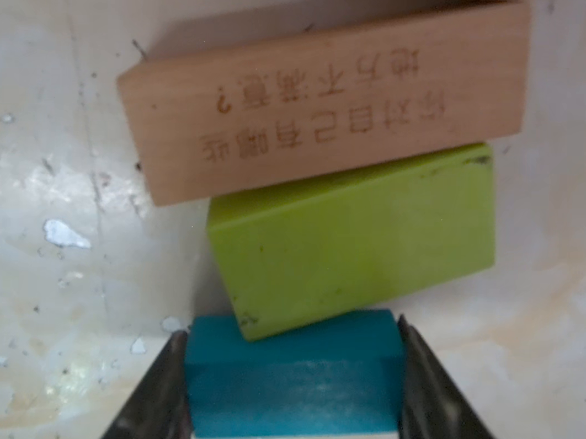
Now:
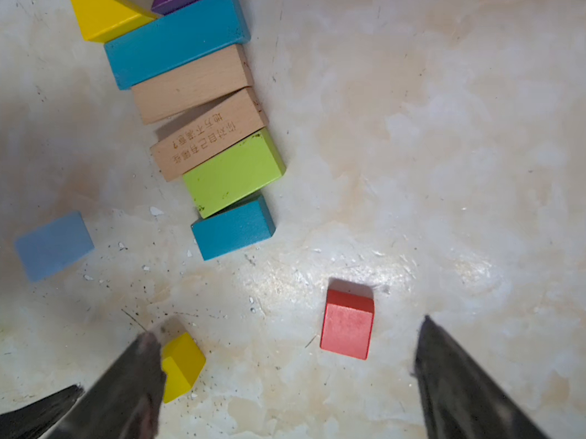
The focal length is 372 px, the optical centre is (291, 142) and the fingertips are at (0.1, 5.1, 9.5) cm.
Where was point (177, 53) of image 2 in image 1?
out of view
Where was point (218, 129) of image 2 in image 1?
[391, 101]
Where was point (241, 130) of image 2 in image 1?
[458, 127]
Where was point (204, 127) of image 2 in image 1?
[351, 78]
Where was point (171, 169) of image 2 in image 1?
[183, 171]
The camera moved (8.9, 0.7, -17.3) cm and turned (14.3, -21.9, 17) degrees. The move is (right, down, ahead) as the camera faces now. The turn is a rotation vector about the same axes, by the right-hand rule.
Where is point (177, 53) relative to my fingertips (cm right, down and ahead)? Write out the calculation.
Same point in image 1: out of view, so can't triangulate
Depth ~ 23.0 cm
Right of the camera ~ -7.0 cm
Down from the camera ~ -5.1 cm
From the fingertips = (right, down, depth) - fingertips = (-7.0, -5.1, 23.0) - (0.1, 5.1, 9.5) = (-7.1, -10.2, 13.5) cm
Is that point where the fingertips would close? no
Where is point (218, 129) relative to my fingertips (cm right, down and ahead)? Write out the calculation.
Same point in image 1: (391, 101)
Lens distortion: small
Without the rotation = (391, 101) rotated by (-14.3, 21.9, -17) degrees = (561, 138)
Shift in x = 561 - 218 = 343 px
Pixels from centre = 561 - 291 = 270 px
Depth = (focal length * move right - pixels from centre * move ahead) / shift = (372 * 8.9 - 270 * (-17.3)) / 343 = (3310.8 - (-4671)) / 343 = 7981.8 / 343 = 23.3 cm
Right of the camera = (x - centre x) * depth / focal length = (218 - 291) * 23.3 / 372 = -4.6 cm
Down from the camera = (y - centre y) * depth / focal length = (129 - 142) * 23.3 / 372 = -0.8 cm
From the fingertips = (right, down, depth) - fingertips = (-4.6, -0.8, 23.3) - (0.1, 5.1, 9.5) = (-4.7, -5.9, 13.8) cm
Is that point where the fingertips would close? no
